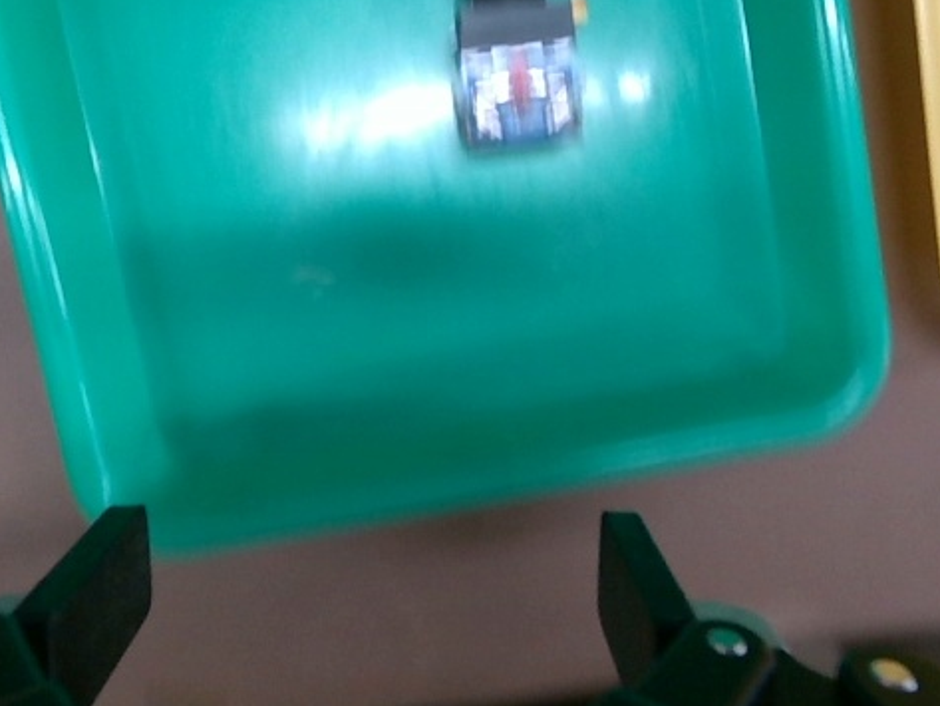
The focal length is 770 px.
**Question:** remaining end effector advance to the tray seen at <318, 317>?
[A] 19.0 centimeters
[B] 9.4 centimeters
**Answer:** B

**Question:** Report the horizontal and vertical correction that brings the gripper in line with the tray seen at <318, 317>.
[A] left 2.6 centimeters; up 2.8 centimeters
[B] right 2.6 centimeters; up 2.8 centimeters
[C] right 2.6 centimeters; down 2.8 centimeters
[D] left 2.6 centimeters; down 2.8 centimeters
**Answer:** A

